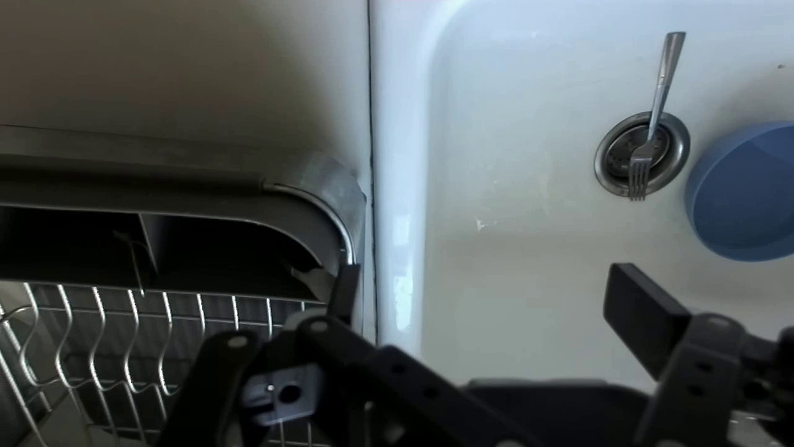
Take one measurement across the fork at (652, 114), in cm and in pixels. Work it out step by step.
Physical size: about 20.9 cm
Edge pixels: (631, 200), (673, 32)
Size in the image = sqrt((673 - 631)^2 + (200 - 32)^2) = 173 px
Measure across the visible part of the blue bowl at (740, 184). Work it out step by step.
Physical size: about 16.1 cm
Edge pixels: (739, 131), (739, 260)
Size in the image = 260 - 131 = 129 px
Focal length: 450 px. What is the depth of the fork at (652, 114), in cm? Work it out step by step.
Depth = focal length * physical size / size in the image = 450 * 20.9 / 173 = 54.4 cm
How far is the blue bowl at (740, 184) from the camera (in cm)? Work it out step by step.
Depth = focal length * physical size / size in the image = 450 * 16.1 / 129 = 56.2 cm
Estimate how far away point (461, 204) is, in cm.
60.6
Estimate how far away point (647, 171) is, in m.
0.596
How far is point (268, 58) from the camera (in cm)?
34.7
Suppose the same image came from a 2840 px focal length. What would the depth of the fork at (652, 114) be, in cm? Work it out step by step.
Depth = focal length * physical size / size in the image = 2840 * 20.9 / 173 = 343.1 cm
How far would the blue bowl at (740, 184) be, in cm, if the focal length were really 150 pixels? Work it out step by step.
Depth = focal length * physical size / size in the image = 150 * 16.1 / 129 = 18.7 cm
